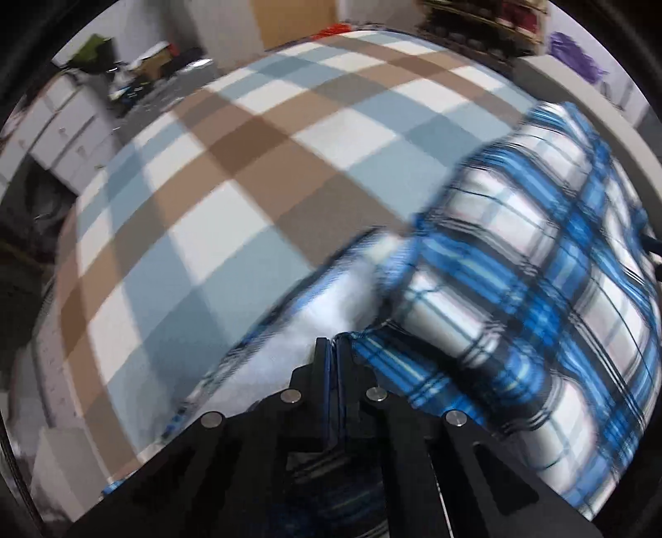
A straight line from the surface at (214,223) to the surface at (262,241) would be 4 cm long.
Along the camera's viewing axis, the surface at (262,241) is 15 cm out.
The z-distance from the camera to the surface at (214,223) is 16 cm.
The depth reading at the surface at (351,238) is 14 cm.
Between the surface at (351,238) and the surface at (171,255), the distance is 12 cm.
